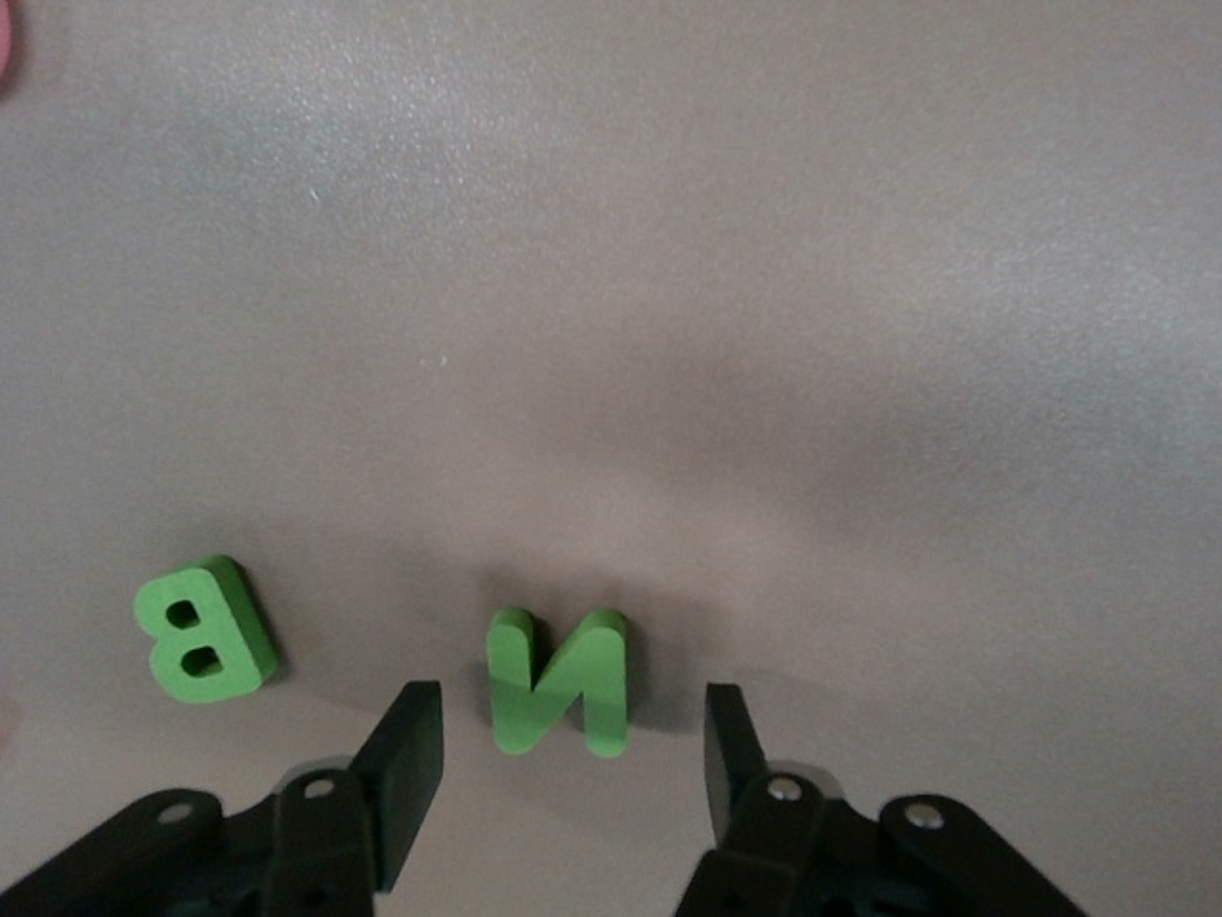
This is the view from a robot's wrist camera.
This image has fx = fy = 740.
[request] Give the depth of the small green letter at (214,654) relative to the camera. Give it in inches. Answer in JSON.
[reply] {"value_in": 6.7}
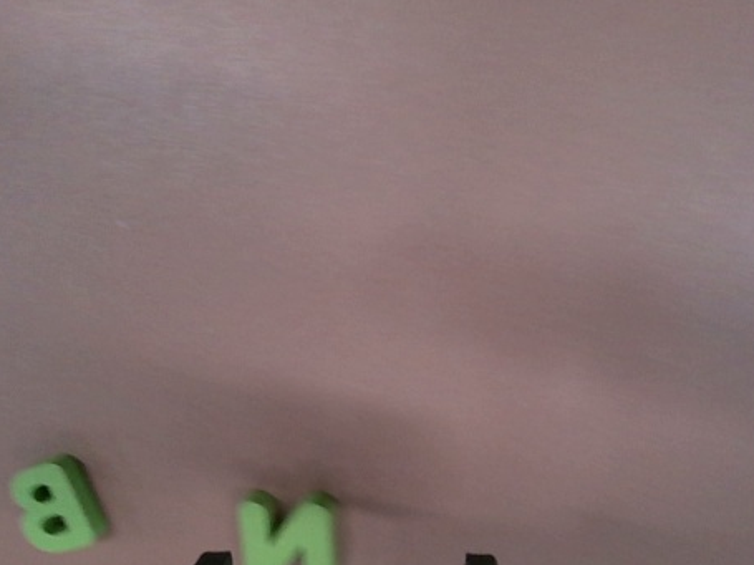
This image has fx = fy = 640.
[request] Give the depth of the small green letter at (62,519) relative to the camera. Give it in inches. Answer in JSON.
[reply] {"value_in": 8.8}
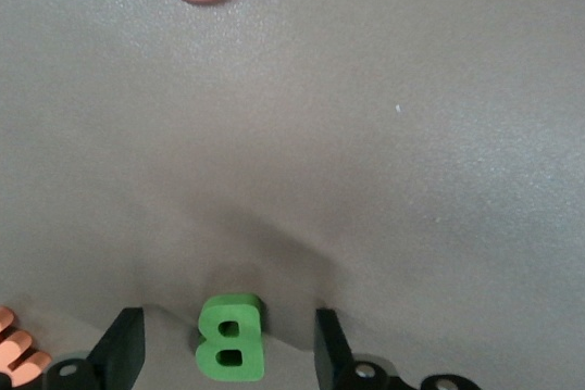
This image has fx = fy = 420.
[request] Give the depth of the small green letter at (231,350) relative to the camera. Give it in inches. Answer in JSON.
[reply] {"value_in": 6.3}
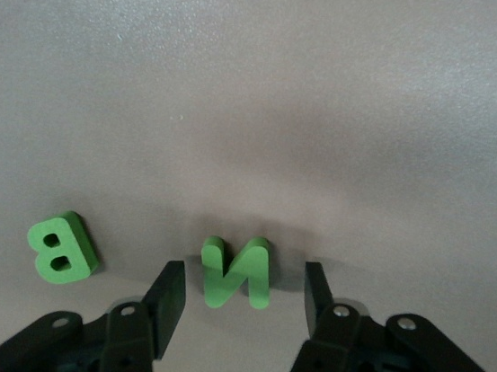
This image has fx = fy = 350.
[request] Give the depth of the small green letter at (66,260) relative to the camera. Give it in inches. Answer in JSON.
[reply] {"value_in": 6.5}
